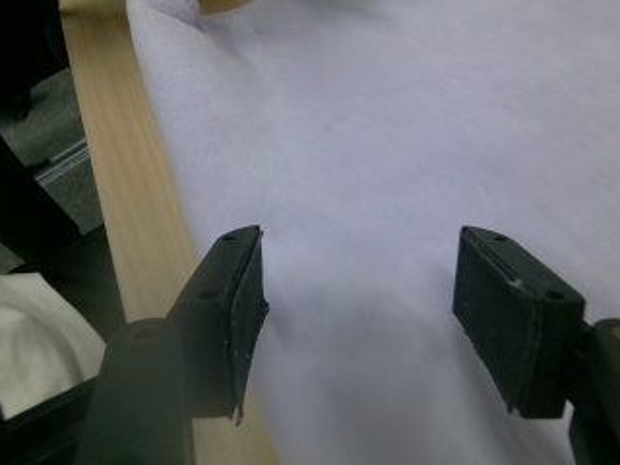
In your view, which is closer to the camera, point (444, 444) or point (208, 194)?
point (444, 444)

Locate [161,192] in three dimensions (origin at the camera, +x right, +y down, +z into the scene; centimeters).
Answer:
(-6.7, -1.8, 19.2)

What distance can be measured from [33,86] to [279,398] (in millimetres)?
1922

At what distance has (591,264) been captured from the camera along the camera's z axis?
131 millimetres

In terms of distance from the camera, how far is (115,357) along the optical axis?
61mm

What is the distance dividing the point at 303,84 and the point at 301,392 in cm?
13.0

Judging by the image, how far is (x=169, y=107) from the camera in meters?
0.176

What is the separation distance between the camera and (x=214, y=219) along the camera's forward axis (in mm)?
151

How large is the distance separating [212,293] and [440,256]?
7.2cm

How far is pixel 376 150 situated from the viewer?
160 millimetres

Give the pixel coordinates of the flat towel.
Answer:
(446, 124)

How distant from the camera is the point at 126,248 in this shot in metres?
0.182

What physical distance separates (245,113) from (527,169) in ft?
0.376

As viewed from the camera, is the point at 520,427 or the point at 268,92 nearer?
the point at 520,427

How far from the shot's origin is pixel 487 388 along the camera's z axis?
0.103 meters

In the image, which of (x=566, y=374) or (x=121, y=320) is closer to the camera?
(x=566, y=374)

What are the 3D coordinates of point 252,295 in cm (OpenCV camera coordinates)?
(-1.2, 1.3, 8.8)

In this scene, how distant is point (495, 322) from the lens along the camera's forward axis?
0.253 ft
